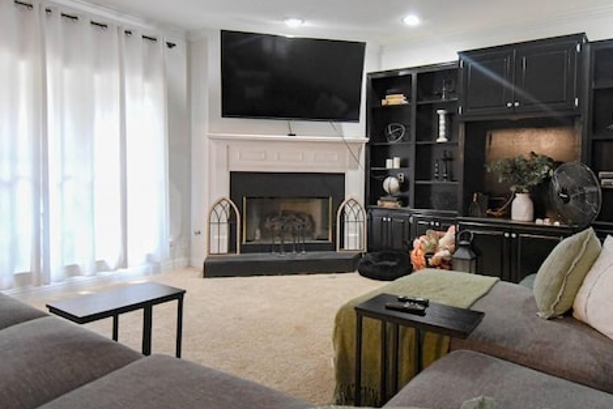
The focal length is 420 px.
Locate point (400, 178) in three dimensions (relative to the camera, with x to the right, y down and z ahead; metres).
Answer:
(1.18, -0.33, 5.17)

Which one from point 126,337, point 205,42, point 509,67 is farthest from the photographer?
point 205,42

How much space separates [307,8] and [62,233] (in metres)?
3.13

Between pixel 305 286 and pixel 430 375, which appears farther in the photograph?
pixel 305 286

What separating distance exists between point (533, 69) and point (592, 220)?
149 centimetres

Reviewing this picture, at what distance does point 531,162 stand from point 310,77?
2.54m

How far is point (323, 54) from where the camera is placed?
477 centimetres

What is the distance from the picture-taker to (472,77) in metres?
4.19

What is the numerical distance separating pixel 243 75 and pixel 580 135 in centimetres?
348

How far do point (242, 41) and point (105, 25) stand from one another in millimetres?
1336

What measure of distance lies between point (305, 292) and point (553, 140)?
293 centimetres

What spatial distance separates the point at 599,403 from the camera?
129 cm

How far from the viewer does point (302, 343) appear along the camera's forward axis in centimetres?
290

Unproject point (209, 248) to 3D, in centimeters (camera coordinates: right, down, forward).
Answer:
(-108, 49, 493)

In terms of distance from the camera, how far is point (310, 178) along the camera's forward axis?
513 cm

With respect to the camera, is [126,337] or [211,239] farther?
[211,239]

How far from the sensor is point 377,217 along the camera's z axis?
17.0 feet

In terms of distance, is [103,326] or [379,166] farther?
[379,166]

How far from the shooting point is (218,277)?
15.2 ft

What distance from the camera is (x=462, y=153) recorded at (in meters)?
4.42

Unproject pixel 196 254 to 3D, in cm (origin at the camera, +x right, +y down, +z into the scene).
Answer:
(-129, 58, 517)

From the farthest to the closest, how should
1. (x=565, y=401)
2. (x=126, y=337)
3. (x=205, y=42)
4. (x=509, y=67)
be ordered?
(x=205, y=42) > (x=509, y=67) > (x=126, y=337) > (x=565, y=401)

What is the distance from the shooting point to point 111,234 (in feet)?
14.5
